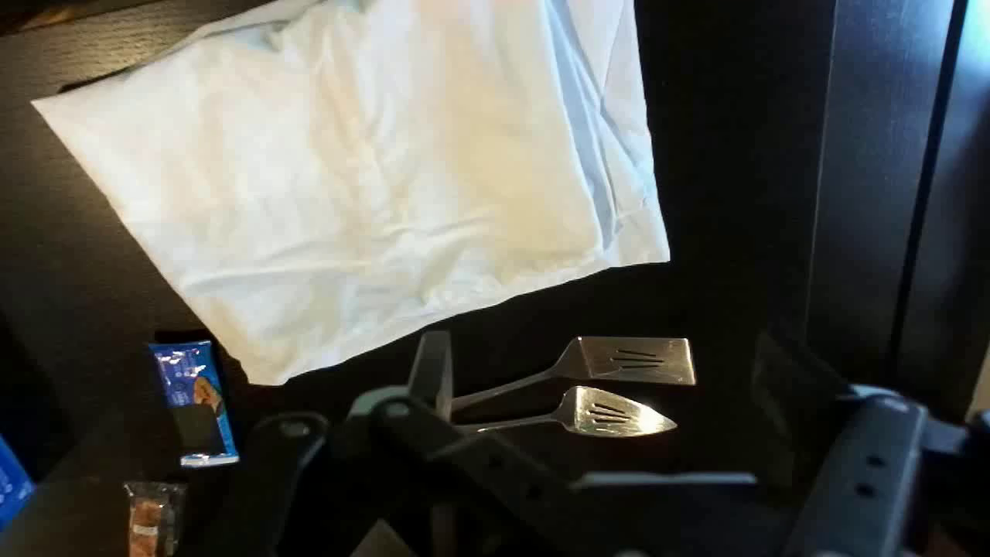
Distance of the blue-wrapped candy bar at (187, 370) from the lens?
475 mm
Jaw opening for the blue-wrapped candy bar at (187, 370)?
48 mm
